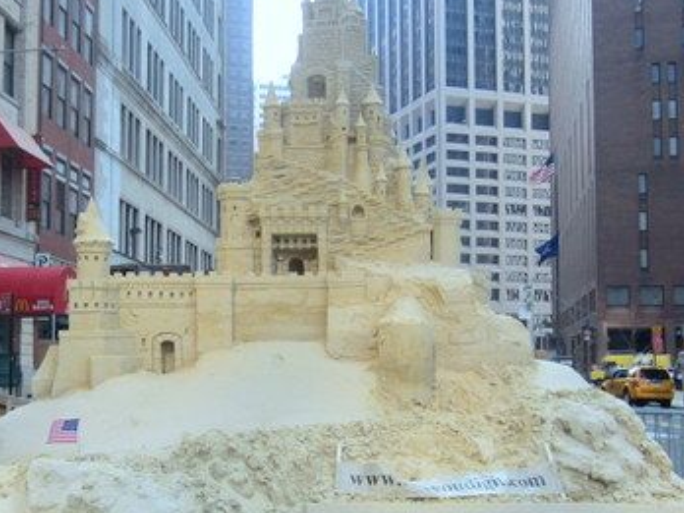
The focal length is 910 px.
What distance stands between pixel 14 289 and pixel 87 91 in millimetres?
17055

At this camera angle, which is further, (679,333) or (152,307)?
(679,333)

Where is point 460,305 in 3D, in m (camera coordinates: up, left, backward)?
(-0.71, -1.69, -13.13)

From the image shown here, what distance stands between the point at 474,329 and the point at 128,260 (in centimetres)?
2975

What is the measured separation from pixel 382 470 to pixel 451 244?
41.2ft

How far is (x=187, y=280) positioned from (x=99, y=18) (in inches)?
1131

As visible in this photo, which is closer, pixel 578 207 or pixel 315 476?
pixel 315 476

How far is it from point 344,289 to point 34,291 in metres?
11.5

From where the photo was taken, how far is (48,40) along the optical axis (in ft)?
109

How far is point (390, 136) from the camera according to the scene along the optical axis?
2571 centimetres

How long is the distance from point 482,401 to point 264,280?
157 inches

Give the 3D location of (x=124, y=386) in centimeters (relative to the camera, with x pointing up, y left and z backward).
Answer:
(-175, 293, -1200)

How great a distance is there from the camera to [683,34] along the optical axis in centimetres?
6992

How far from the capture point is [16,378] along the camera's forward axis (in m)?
29.7

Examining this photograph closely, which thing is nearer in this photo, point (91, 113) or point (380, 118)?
point (380, 118)

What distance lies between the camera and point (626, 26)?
6977cm

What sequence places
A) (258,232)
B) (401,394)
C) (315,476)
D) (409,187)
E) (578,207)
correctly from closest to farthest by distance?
(315,476) < (401,394) < (258,232) < (409,187) < (578,207)

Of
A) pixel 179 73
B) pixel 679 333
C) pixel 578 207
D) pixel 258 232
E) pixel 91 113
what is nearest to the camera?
pixel 258 232

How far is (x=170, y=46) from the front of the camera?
50482 millimetres

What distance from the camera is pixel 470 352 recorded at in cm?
1285

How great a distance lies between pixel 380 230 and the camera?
2069 cm

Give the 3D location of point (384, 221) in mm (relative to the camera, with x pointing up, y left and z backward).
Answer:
(796, -945, -20866)

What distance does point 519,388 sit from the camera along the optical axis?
39.1ft
